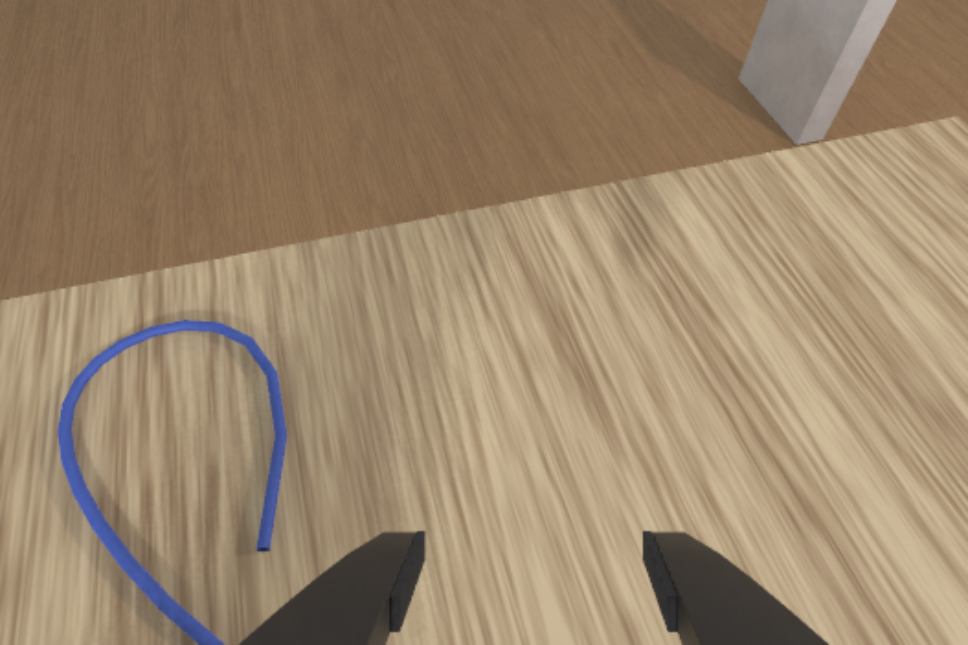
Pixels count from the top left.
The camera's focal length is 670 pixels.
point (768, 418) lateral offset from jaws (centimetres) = right by 8.7
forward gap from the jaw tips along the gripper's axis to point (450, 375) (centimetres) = 9.6
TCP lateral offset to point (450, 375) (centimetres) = left by 3.1
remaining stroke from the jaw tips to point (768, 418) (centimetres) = 9.6
